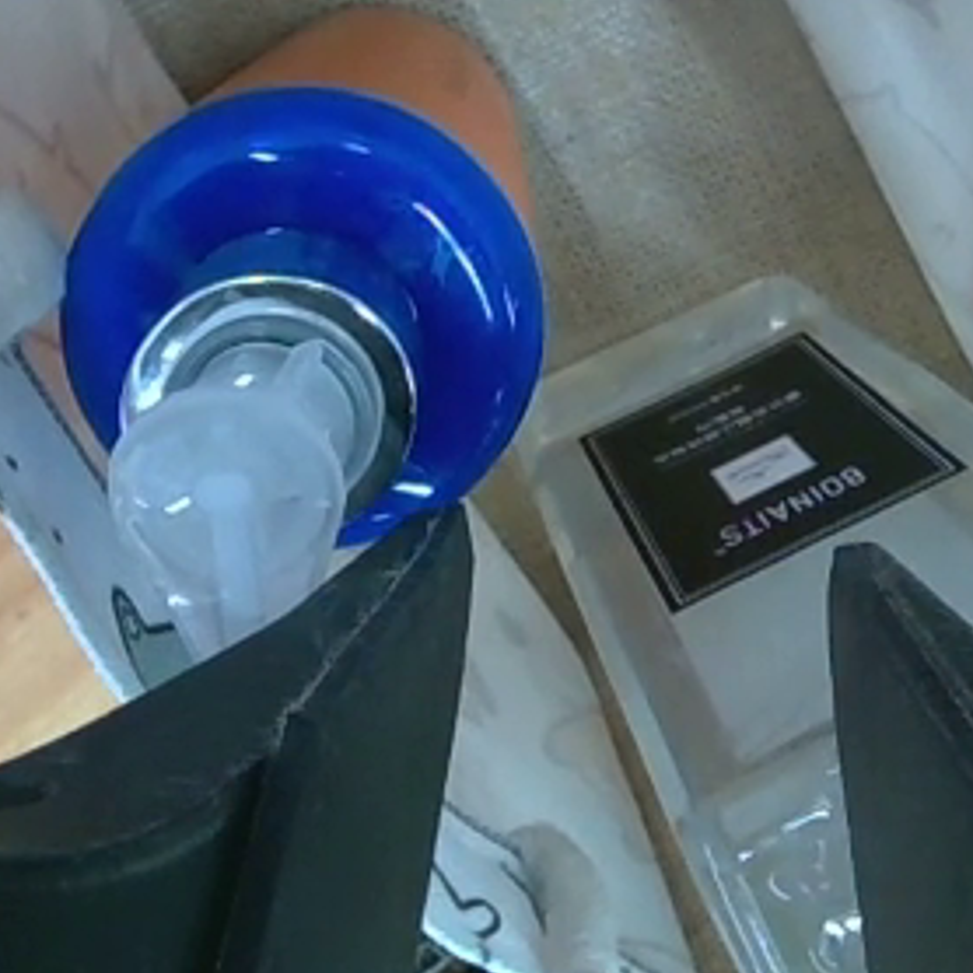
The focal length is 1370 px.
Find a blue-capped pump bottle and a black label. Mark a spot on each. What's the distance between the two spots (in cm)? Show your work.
Blue-capped pump bottle: at (302, 281), depth ≈ 13.7 cm
Black label: at (778, 453), depth ≈ 24.0 cm
Difference across the image ≈ 6.2 cm
Depth difference = 24.0 − 13.7 = 10.3 cm
Distance = √(difference across the image² + depth difference²) = √(6.2² + 10.3²) = 12.0 cm
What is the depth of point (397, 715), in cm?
11.2
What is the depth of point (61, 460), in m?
0.167
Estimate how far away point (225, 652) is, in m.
0.101
